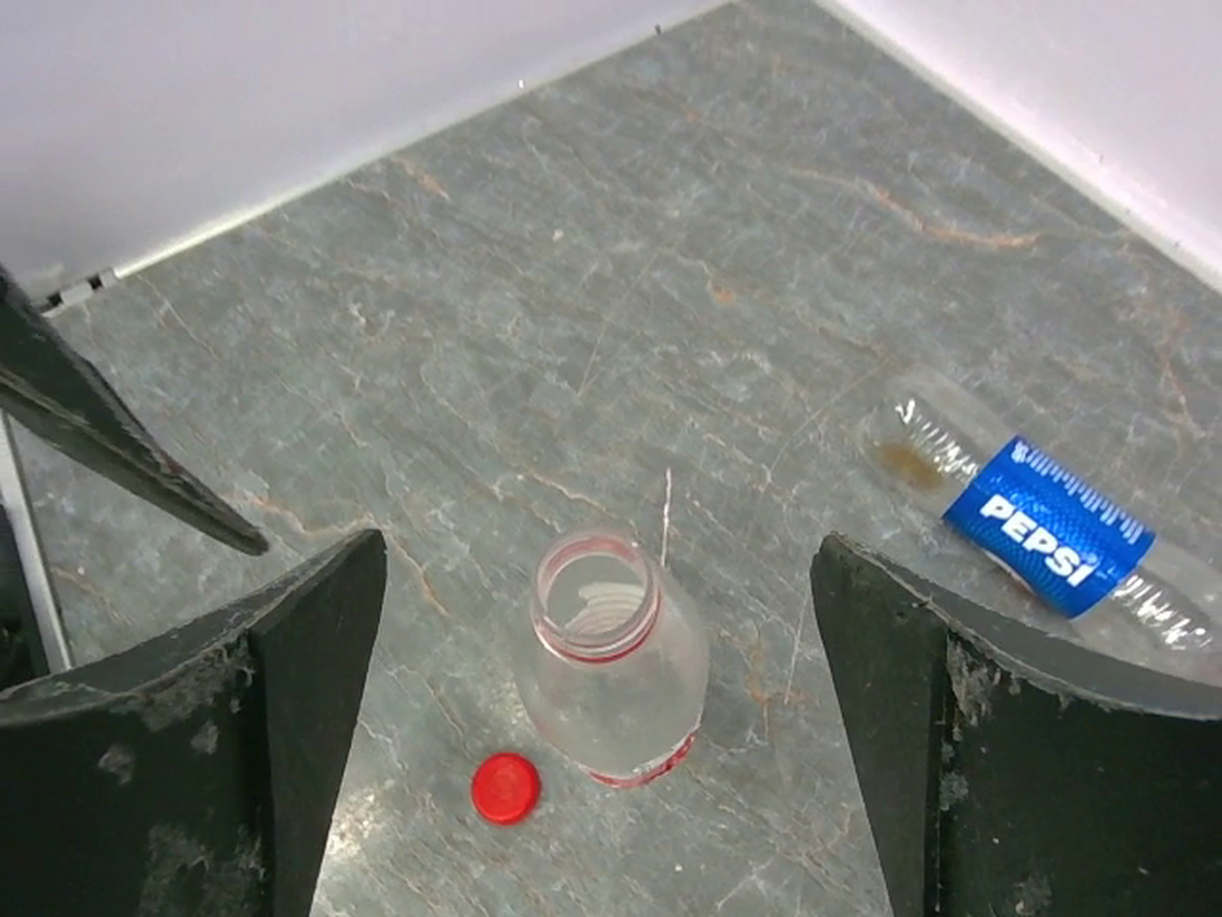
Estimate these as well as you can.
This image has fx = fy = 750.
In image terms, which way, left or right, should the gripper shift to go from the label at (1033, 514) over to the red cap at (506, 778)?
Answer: left
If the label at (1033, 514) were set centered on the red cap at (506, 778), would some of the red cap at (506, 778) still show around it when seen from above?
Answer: no
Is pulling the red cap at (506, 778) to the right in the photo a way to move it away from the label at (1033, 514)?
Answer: no
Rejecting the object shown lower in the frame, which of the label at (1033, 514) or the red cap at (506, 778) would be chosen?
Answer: the label
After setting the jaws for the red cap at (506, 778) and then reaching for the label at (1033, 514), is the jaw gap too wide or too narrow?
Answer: too narrow
